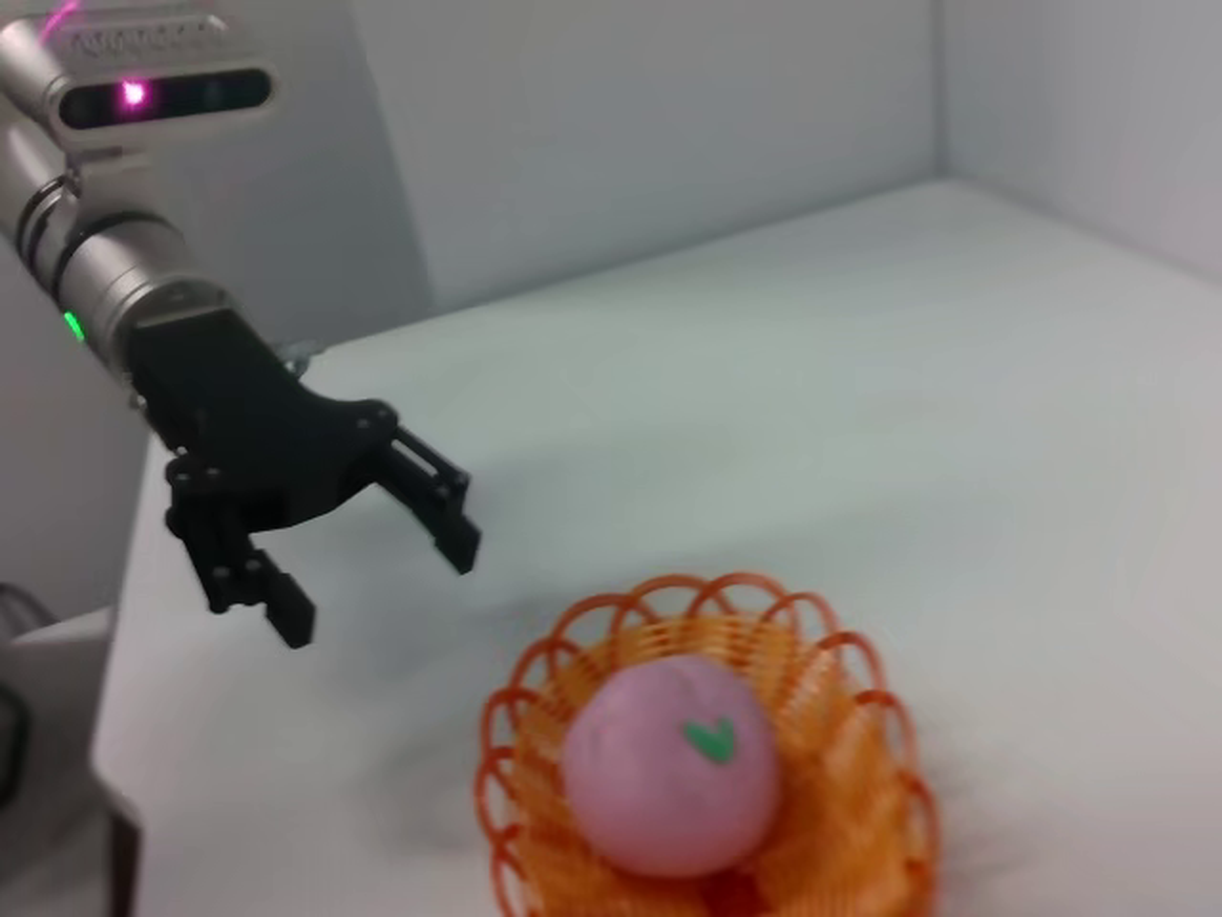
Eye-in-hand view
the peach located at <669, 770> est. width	60 millimetres
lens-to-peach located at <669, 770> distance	312 millimetres
